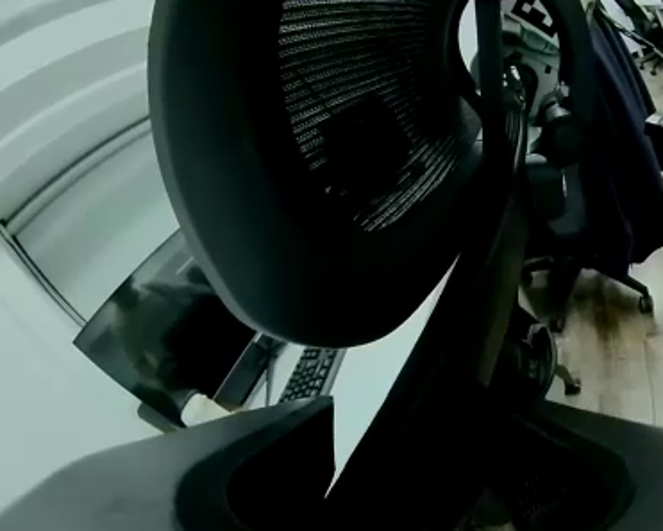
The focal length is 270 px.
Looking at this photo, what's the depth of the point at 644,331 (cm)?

54.4 centimeters.

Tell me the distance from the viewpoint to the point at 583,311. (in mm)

799 millimeters.

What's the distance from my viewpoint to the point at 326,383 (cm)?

53.7 centimeters.

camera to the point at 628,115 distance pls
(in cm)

32.1 centimeters.

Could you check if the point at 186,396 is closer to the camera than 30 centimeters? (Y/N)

N.

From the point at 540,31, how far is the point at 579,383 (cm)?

107.1 centimeters.

